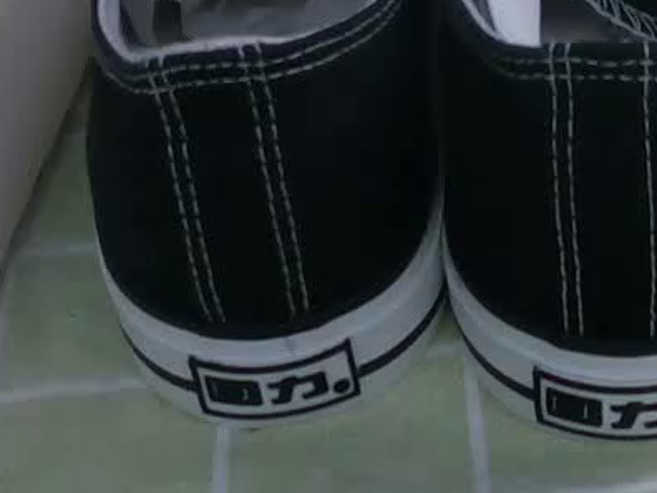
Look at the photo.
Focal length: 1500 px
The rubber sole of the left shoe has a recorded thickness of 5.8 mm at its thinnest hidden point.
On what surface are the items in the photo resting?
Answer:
A greenish tiled floor.
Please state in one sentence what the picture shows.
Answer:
The picture shows the heels of a pair of black canvas shoes with white soles, placed on a tiled floor.
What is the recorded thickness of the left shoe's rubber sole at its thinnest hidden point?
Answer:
The recorded thickness is 5.8 mm.
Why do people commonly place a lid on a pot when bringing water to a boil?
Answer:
A lid retains heat and steam, which allows the water to boil more quickly.
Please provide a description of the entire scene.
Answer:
Two black canvas shoes with pale stitching and white rubber soles stand side by side, seen from behind. Each heel bears a framed label with dark characters. They rest on greenish tiles with pale grout lines, and a pale surface is visible at the left edge.
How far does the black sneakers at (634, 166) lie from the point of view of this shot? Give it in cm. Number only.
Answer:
23.5
